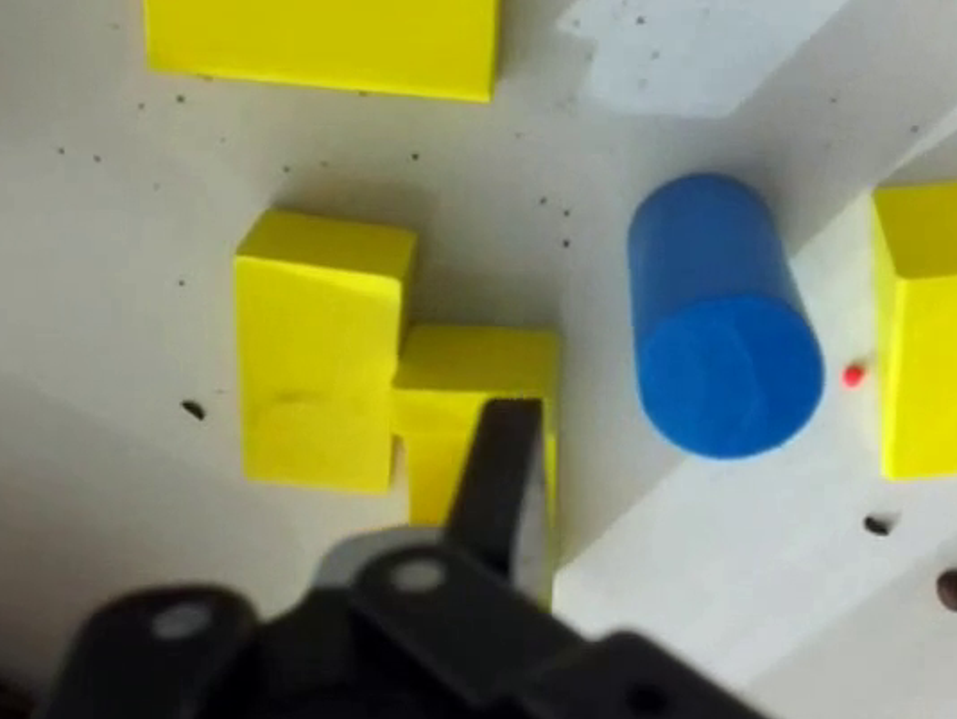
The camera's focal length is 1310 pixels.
Find the true width of the blue cylinder at 730,350. (Unit: inches) Digits only.
=> 1.0
Report the depth value at the blue cylinder at 730,350. (Unit: inches) Digits only.
=> 8.0
